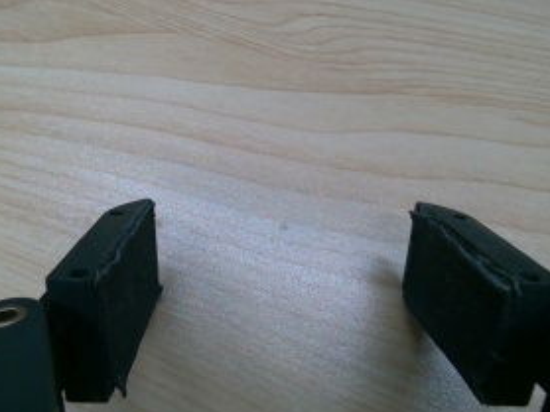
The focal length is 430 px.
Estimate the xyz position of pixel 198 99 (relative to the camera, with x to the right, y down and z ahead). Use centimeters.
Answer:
(-2.5, -3.4, 13.6)

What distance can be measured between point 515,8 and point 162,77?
5.23 inches

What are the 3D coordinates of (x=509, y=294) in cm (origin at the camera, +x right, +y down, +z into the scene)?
(3.4, 1.3, 6.4)

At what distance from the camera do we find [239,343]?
0.322ft

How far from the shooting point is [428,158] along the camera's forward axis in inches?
5.05

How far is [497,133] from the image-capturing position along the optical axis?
135 millimetres

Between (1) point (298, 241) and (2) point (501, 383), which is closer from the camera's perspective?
(2) point (501, 383)

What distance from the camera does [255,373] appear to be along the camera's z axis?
0.10 m

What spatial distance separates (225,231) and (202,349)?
0.03m

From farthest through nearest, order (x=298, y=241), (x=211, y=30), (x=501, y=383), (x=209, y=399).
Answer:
(x=211, y=30) → (x=298, y=241) → (x=209, y=399) → (x=501, y=383)

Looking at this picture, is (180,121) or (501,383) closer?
(501,383)

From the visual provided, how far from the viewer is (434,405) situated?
94 mm

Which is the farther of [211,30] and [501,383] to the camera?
[211,30]

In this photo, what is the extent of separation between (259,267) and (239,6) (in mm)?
104

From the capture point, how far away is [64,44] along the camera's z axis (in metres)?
0.15

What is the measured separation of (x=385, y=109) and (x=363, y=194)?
0.03 meters

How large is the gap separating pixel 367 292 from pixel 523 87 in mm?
92

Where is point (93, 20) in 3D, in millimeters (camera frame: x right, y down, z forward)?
(-66, -67, 153)

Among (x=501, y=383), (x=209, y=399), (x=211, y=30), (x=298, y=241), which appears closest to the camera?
(x=501, y=383)

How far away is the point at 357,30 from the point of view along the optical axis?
156mm

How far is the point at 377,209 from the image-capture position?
119mm

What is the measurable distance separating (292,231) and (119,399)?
57 mm

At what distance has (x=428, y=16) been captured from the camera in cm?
16.2
